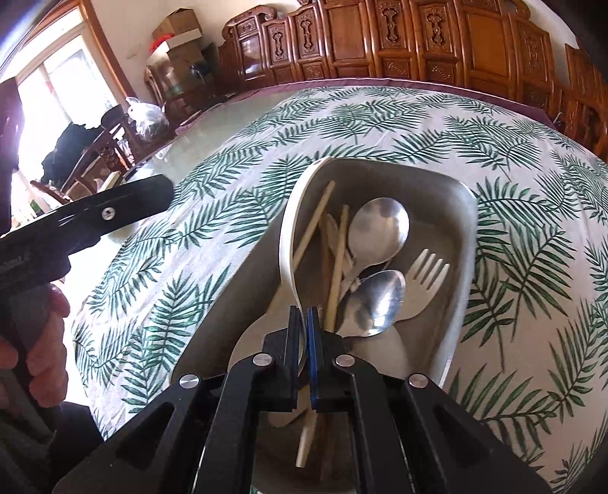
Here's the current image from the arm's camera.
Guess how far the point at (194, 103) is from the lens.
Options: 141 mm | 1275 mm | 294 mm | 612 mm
1275 mm
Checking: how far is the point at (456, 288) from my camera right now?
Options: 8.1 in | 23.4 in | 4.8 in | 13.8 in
4.8 in
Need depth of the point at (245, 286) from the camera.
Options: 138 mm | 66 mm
138 mm
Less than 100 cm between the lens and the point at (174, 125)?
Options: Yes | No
No
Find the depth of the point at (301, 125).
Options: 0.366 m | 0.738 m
0.366 m
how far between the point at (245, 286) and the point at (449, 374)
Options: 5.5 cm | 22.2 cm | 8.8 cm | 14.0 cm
14.0 cm
